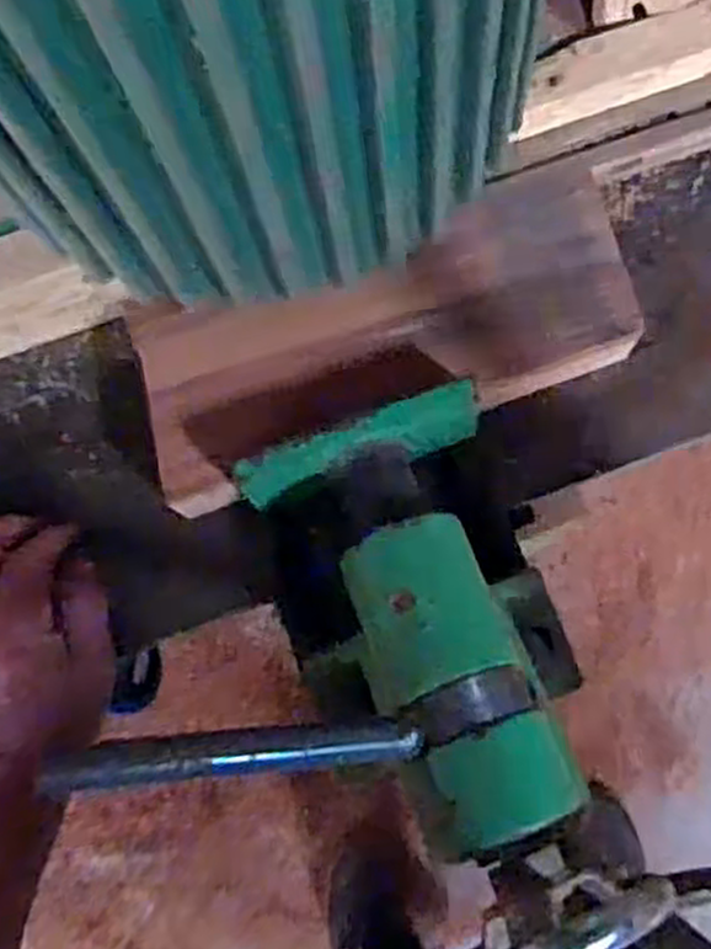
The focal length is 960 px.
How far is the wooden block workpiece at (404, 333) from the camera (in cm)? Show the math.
Endpoints: (149, 421), (623, 257)
True size ≈ 26.5 cm
Size in pixels = √((623 − 149)² + (421 − 257)²) = 502 px
Distance from the camera = focal length × true size ÷ size in pixels = 960 × 26.5 ÷ 502 = 50.7 cm
